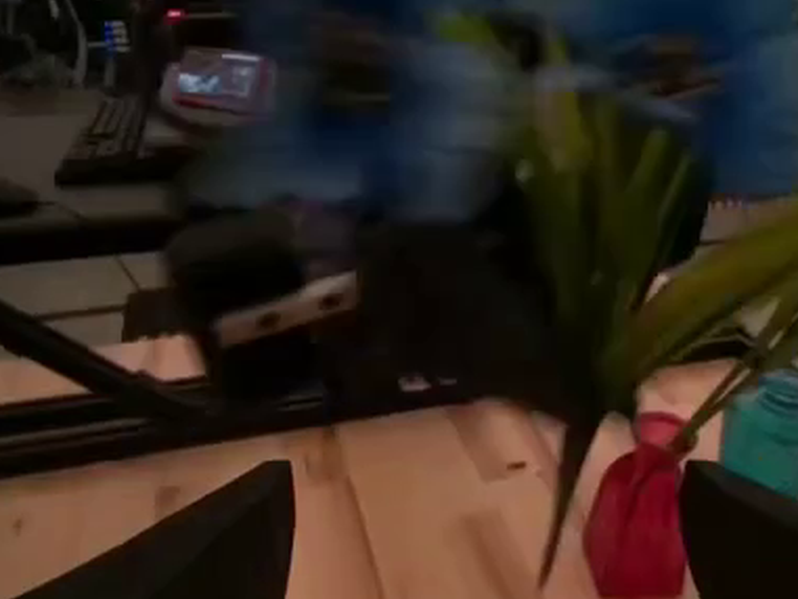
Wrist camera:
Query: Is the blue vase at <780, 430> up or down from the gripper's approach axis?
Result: down
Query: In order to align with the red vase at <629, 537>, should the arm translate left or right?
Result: right
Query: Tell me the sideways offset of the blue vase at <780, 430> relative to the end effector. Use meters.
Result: 0.209 m to the right
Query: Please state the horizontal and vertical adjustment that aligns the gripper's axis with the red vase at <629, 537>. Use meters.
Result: 0.104 m to the right / 0.171 m down
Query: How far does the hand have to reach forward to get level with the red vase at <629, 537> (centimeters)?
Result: approximately 23.7 cm
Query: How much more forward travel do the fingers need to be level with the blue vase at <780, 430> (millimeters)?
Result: approximately 290 mm
